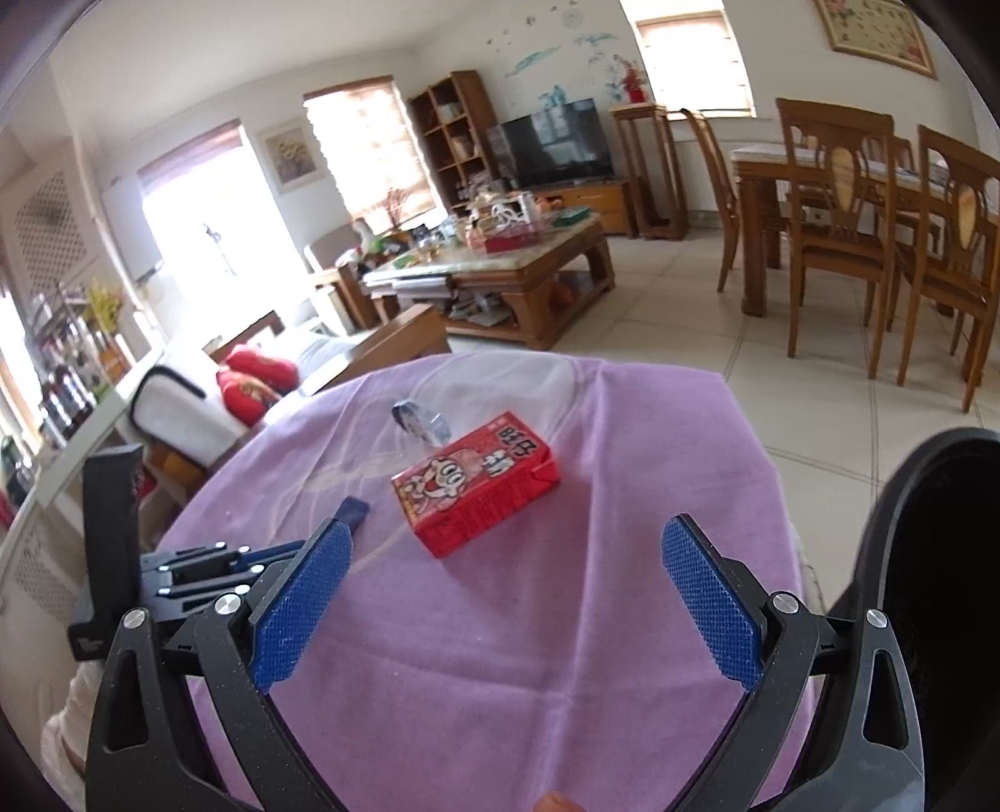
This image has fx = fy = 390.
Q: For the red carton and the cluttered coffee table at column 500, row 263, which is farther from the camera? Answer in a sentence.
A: Comparing how far the red carton and the cluttered coffee table are from the camera, the farther is the cluttered coffee table.
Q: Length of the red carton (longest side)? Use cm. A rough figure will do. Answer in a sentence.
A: The physical length of the red carton comes to roughly 9 cm.
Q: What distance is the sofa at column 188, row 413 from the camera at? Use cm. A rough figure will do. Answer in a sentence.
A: The camera is separated from the sofa by 74 cm.
